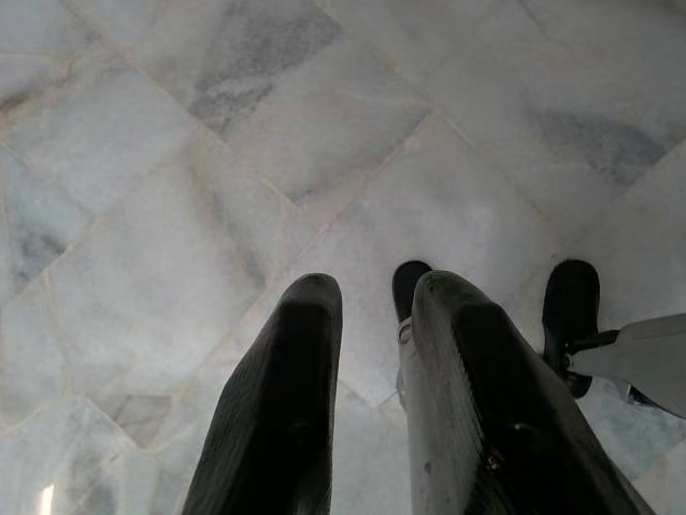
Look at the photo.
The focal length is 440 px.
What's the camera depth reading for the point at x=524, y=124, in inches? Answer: 25.1 in.
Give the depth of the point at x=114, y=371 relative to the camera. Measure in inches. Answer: 28.1 in.
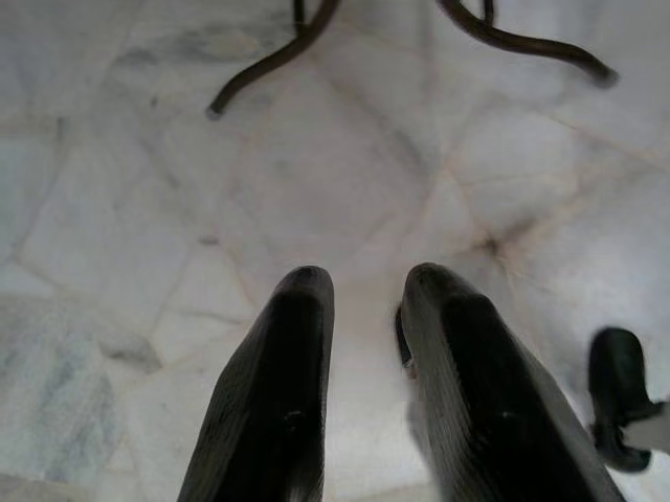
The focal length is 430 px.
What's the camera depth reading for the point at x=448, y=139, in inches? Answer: 26.9 in.
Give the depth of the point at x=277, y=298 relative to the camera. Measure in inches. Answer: 3.0 in.
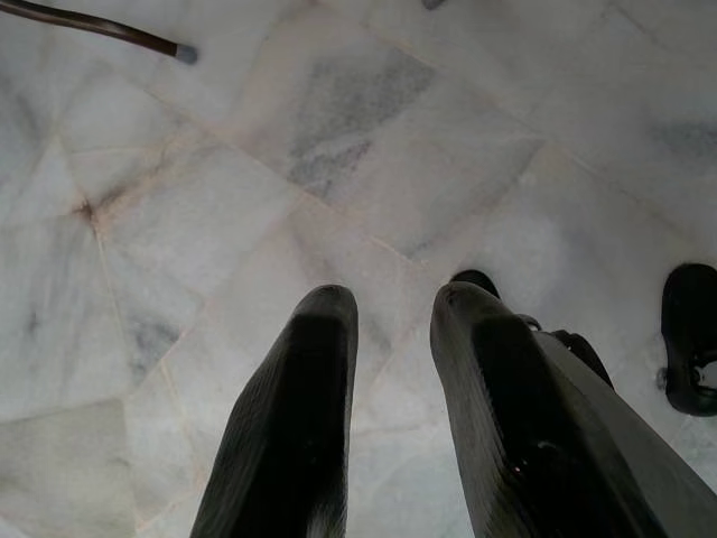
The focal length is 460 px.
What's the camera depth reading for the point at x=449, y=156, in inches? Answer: 26.0 in.
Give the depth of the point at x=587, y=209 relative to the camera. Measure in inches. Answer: 24.8 in.
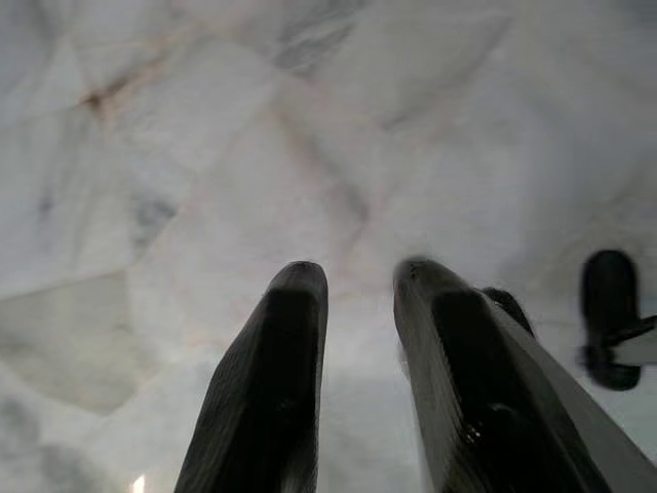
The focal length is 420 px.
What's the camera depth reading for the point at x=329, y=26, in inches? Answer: 27.4 in.
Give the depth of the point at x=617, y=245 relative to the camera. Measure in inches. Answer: 23.6 in.
